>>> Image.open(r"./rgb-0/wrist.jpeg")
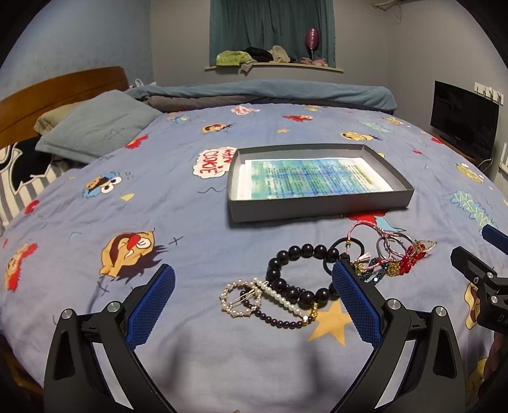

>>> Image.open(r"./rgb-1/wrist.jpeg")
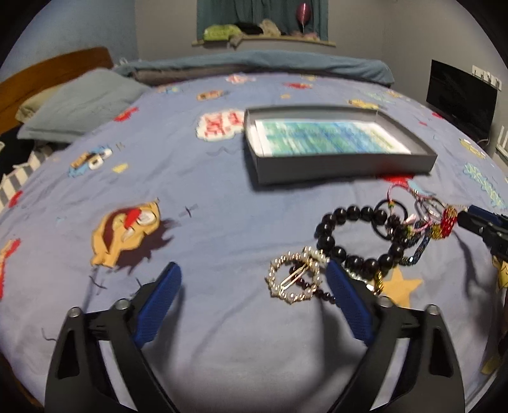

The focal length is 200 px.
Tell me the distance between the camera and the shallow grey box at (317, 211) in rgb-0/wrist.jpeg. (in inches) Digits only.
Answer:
10.0
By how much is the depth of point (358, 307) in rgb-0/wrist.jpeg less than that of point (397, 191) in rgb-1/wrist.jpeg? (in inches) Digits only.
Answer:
4.8
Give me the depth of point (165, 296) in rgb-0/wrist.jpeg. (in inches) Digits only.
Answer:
3.6
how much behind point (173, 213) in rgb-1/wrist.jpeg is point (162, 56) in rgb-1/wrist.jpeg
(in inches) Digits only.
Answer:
52.5
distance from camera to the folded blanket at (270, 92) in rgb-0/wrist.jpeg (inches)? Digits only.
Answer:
40.0
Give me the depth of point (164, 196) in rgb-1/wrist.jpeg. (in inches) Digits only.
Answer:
8.3
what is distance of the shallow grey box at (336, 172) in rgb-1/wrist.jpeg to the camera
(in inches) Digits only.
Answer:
8.2
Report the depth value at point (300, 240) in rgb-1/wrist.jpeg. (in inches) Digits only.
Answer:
6.3
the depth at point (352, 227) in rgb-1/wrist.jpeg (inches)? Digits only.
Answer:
6.5
